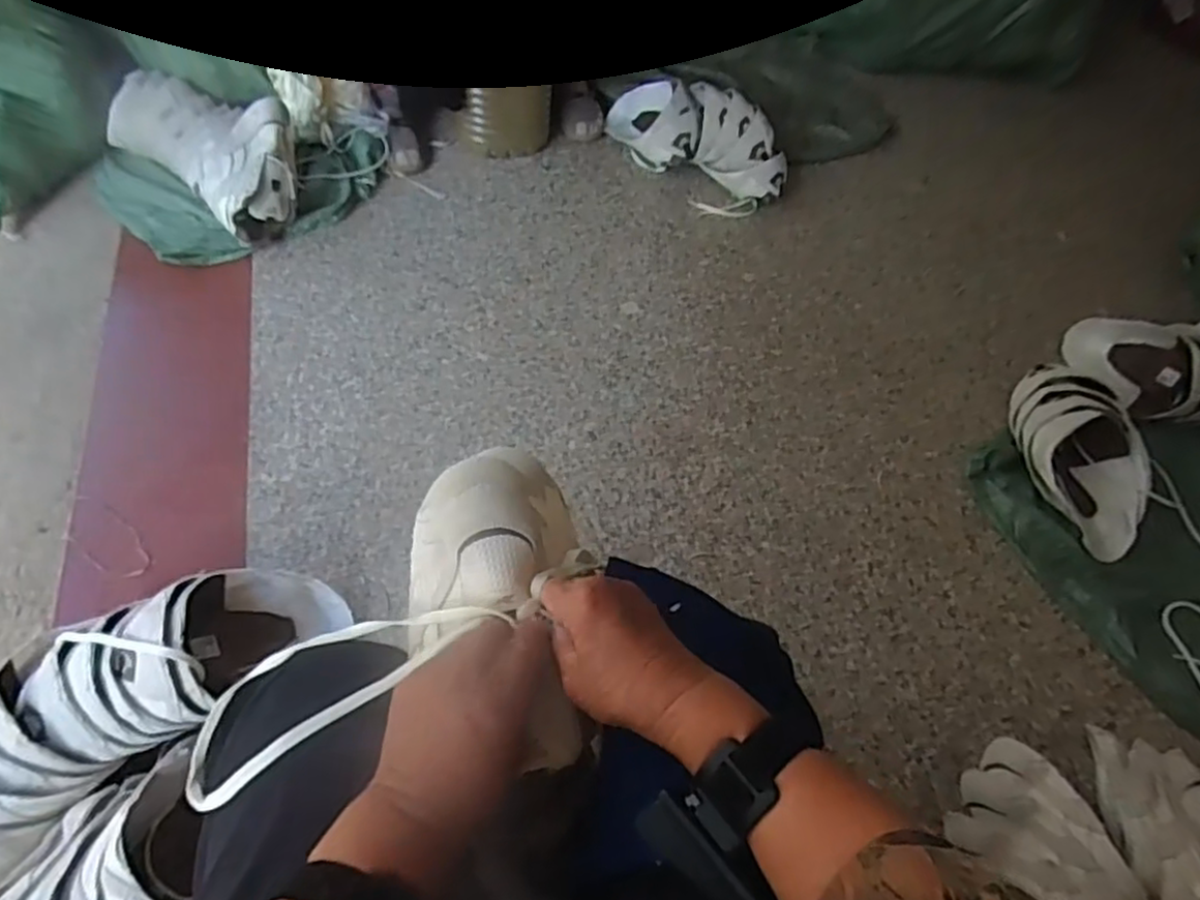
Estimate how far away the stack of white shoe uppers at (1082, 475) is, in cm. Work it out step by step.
Opposite edges: (1023, 376), (1132, 547)
Physical span: about 31.2 cm
Span in the image = sqrt((1132 - 1023)^2 + (547 - 376)^2) = 203 px
Focal length: about 700 px
Depth = focal length * physical span / span in the image = 700 * 31.2 / 203 = 107.6 cm
